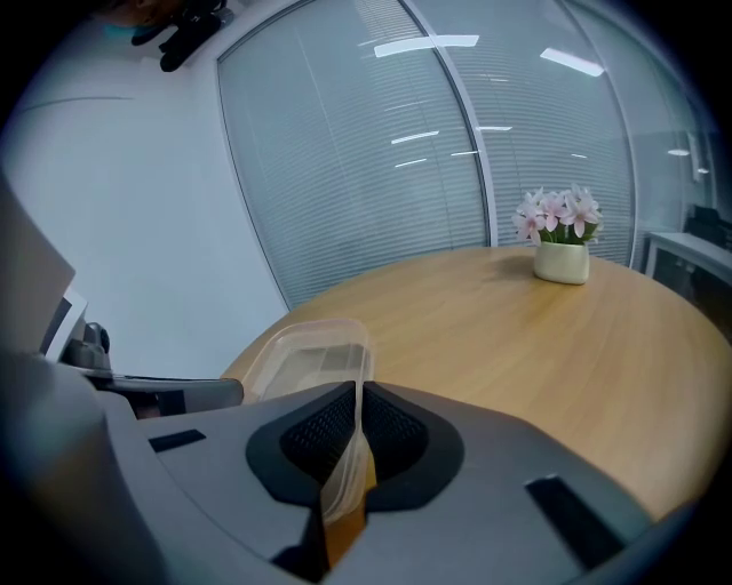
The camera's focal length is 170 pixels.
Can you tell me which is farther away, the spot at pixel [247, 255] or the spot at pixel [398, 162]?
The spot at pixel [247, 255].
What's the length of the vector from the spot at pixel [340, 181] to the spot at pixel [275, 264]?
529mm.
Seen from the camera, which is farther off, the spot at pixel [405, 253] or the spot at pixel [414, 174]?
The spot at pixel [405, 253].
